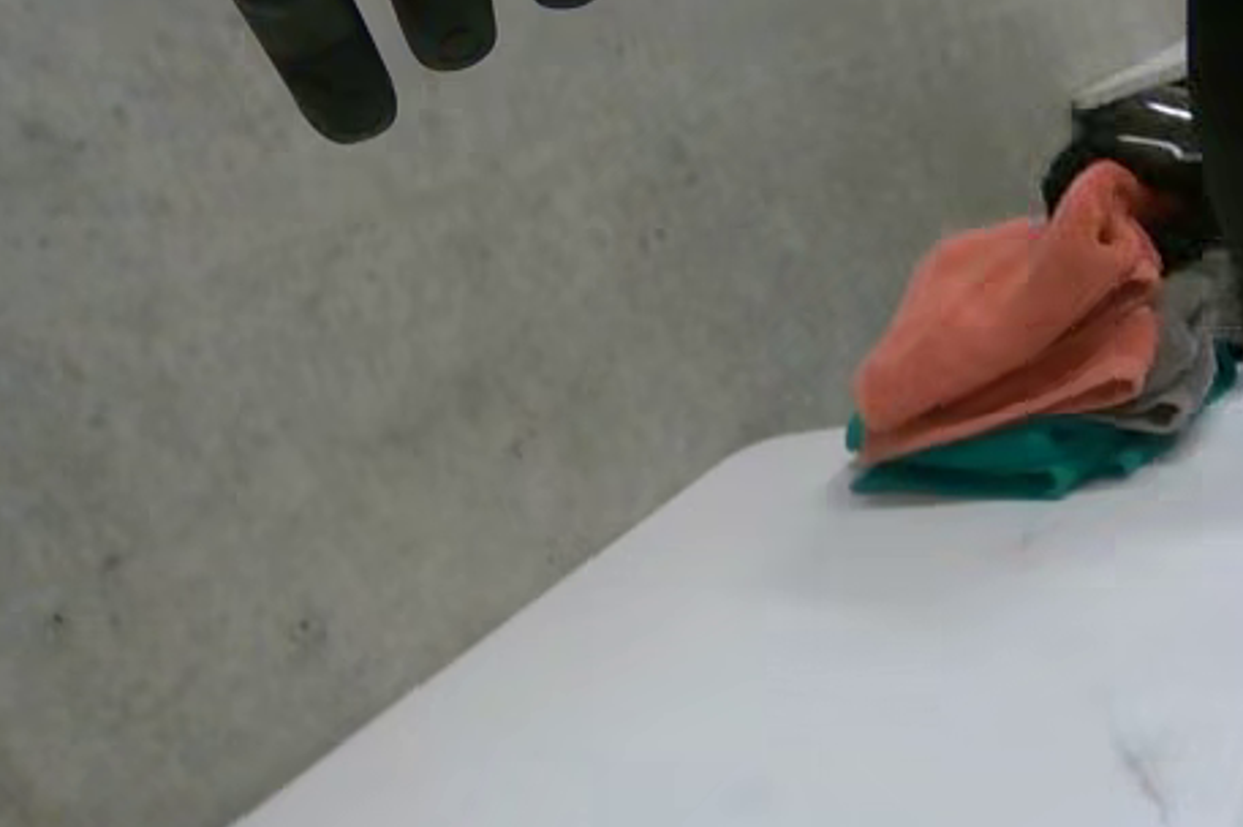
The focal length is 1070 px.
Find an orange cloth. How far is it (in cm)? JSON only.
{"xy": [1024, 316], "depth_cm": 58.6}
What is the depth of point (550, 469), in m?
0.83
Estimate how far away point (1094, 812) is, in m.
0.36
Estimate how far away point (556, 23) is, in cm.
89.7
